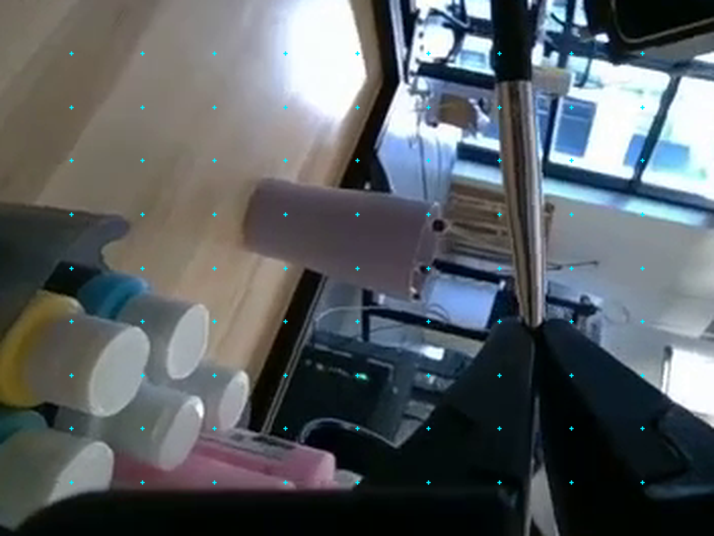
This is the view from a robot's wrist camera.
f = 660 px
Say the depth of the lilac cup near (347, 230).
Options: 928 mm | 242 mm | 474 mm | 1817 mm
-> 474 mm
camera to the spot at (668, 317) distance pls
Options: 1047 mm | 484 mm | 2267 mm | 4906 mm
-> 4906 mm
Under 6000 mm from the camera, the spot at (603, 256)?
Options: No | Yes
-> Yes
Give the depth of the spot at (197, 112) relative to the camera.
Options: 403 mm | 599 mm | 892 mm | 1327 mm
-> 403 mm
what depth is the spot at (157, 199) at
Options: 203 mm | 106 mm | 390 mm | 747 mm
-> 390 mm
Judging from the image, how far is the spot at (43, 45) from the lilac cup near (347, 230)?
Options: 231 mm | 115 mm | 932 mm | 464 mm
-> 231 mm
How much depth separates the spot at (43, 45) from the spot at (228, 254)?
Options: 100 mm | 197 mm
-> 197 mm
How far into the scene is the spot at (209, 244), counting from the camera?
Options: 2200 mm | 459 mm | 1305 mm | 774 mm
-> 459 mm
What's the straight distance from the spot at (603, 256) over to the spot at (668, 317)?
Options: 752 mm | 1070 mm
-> 752 mm
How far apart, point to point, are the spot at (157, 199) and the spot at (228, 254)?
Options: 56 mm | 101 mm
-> 101 mm
